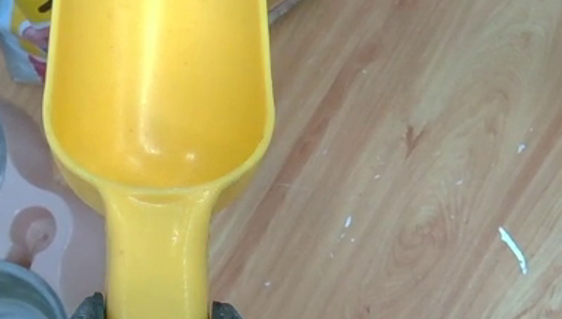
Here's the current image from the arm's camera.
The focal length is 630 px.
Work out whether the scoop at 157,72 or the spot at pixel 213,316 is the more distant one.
the scoop at 157,72
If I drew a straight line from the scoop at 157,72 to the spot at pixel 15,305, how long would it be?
32.0 cm
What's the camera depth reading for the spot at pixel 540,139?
46.7 cm
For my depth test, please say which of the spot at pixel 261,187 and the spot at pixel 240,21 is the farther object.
the spot at pixel 261,187
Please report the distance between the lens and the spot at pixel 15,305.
41.4 cm
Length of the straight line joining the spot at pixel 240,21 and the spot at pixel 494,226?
32.2 cm
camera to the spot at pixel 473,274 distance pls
43.5 cm
